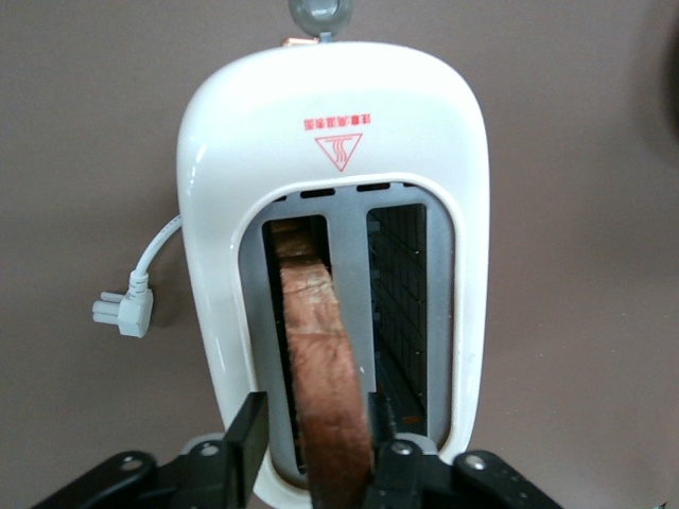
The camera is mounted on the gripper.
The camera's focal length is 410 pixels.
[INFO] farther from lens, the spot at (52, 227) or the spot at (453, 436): the spot at (52, 227)
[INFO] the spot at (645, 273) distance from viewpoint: 406 millimetres
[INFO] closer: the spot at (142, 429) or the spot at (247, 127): the spot at (247, 127)
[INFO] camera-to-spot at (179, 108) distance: 280 millimetres
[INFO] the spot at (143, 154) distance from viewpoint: 285 millimetres
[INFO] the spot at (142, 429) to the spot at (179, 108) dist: 271 millimetres
